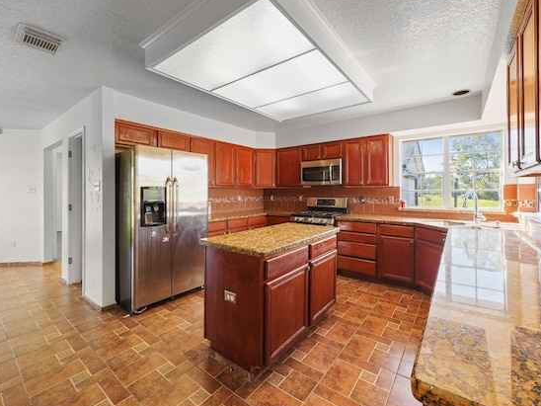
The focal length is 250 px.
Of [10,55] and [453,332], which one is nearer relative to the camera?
[453,332]

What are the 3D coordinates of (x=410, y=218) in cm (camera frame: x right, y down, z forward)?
(208, 23, 373)

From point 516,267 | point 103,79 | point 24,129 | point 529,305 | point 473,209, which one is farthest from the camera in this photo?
point 24,129

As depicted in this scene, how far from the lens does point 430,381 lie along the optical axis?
568 millimetres

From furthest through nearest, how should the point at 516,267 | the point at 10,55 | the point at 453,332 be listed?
the point at 10,55, the point at 516,267, the point at 453,332

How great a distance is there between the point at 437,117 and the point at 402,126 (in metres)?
0.47

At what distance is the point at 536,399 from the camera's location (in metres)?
0.50

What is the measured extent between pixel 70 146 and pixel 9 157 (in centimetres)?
213

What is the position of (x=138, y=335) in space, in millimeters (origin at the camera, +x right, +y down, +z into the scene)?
(-1233, 1235, 2504)

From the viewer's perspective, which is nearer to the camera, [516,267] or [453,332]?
[453,332]

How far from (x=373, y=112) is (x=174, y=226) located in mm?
3410

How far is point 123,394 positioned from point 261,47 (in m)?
2.56

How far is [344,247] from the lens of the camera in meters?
3.93

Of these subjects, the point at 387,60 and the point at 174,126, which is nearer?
the point at 387,60

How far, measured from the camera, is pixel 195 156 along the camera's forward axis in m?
3.48

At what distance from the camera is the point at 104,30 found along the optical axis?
197cm

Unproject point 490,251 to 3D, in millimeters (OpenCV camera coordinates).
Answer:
(1543, 336, 1751)

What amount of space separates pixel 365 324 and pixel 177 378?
5.73 ft

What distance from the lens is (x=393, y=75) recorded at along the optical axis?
2687 millimetres

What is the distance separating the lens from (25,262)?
4997 mm

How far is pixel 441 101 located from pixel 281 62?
9.03 ft

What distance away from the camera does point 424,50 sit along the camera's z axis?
7.22ft

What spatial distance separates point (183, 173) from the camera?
3.33m
